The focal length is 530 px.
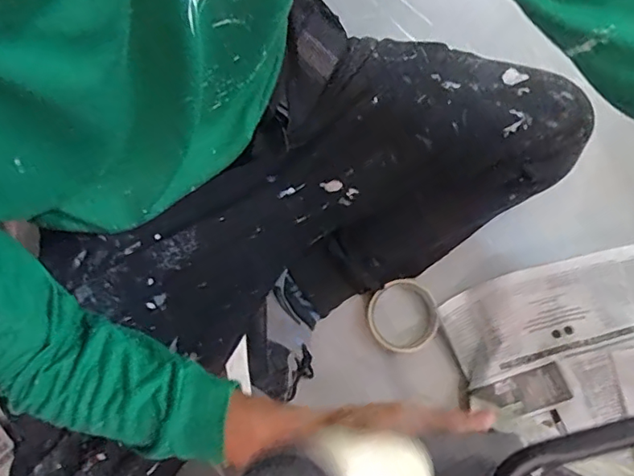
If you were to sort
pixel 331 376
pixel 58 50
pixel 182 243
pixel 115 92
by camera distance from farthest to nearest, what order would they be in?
pixel 331 376, pixel 182 243, pixel 115 92, pixel 58 50

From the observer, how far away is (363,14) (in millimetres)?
772

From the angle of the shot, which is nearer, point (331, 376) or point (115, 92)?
point (115, 92)

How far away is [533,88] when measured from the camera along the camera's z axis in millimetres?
590

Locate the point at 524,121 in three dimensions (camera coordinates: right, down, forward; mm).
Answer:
(227, -128, 582)

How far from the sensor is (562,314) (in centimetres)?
65.1

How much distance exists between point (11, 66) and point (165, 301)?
11.62 inches

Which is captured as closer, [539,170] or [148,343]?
[148,343]

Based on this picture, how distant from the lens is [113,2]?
29.0 cm

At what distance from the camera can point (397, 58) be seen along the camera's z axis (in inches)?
24.01

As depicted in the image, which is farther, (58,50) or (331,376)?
(331,376)

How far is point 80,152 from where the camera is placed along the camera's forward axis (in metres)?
0.38

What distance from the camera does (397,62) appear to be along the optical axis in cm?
60.8

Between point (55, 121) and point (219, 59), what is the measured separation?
0.452ft

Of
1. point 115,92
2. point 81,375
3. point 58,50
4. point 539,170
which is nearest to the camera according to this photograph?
point 58,50

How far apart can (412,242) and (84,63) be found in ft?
1.38

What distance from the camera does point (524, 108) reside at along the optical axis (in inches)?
22.96

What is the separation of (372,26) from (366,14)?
0.02 metres

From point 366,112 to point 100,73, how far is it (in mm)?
329

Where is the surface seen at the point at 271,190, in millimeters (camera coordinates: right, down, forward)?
(-48, -49, 557)

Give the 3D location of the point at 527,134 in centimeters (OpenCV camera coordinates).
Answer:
(23.1, -11.4, 58.5)

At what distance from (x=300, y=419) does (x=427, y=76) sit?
0.40 metres

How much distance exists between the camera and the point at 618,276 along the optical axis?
0.66 meters
